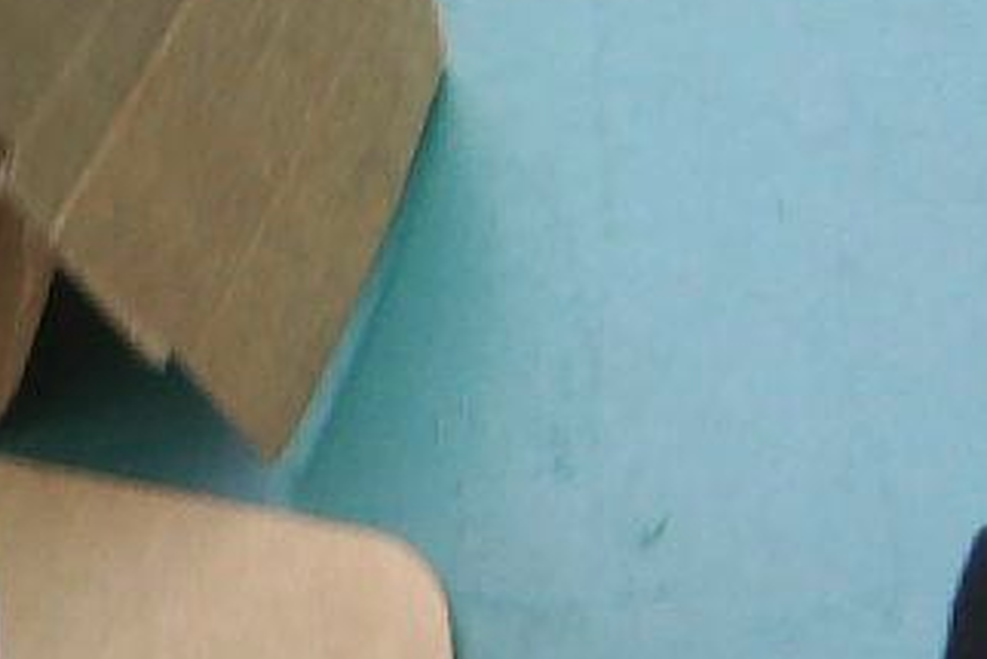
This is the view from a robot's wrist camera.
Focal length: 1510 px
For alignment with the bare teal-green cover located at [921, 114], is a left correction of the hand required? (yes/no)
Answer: no
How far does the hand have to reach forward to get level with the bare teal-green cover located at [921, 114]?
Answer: 208 mm
